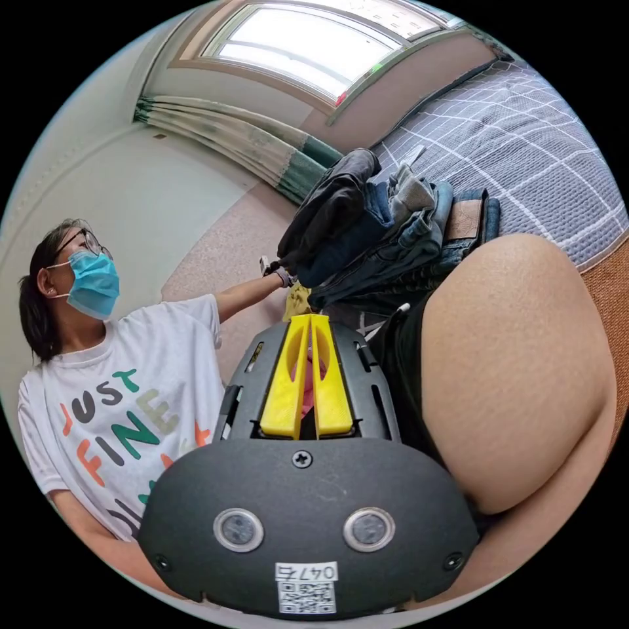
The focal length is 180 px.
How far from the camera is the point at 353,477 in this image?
0.040m

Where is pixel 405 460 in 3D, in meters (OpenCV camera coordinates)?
(0.027, 0.043, 0.042)

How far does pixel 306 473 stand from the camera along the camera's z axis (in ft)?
0.134

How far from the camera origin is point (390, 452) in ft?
0.147

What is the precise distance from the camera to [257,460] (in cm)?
4.3

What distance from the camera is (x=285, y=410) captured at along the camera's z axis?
0.212 ft

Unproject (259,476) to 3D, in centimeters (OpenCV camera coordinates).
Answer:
(-1.6, 4.4, 3.9)

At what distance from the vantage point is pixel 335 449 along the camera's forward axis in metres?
0.047

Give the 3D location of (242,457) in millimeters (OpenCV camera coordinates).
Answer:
(-22, 41, 43)

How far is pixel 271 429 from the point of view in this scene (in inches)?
2.30

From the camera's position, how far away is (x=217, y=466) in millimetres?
40

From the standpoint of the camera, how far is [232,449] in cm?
4.5
